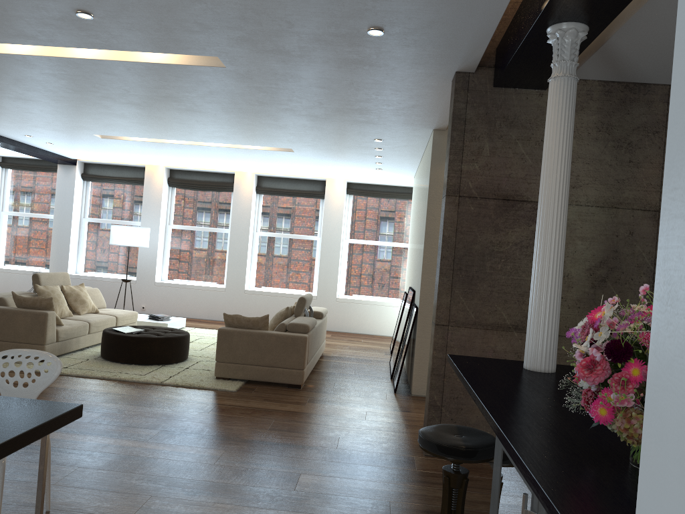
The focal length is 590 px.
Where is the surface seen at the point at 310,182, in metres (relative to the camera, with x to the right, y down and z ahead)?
(-0.65, -1.52, 12.06)

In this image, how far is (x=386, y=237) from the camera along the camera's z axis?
474 inches

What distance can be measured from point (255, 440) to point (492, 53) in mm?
3528

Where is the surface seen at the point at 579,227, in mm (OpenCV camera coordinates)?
(1815, -228, 4540)

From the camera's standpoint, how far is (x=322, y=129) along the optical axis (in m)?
7.15

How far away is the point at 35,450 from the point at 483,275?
3433mm

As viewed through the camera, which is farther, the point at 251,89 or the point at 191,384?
the point at 191,384

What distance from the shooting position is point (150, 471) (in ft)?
12.6

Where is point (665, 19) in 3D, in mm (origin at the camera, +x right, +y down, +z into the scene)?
(1847, -1361, 3395)

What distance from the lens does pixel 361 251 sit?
1203 cm

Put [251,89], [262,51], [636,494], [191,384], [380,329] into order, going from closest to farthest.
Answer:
[636,494] < [262,51] < [251,89] < [191,384] < [380,329]

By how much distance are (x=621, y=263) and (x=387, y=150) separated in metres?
4.21

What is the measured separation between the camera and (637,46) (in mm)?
3822

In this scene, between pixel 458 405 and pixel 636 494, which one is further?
pixel 458 405

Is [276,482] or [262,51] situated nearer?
[276,482]

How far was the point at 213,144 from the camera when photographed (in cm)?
901

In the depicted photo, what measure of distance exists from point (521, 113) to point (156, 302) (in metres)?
9.22

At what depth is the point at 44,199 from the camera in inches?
493

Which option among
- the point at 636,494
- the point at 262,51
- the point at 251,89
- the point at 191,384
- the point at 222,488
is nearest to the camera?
the point at 636,494

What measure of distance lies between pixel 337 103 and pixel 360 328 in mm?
6532

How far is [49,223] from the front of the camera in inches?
491

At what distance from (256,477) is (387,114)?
3.82 meters

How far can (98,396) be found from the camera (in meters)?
5.54
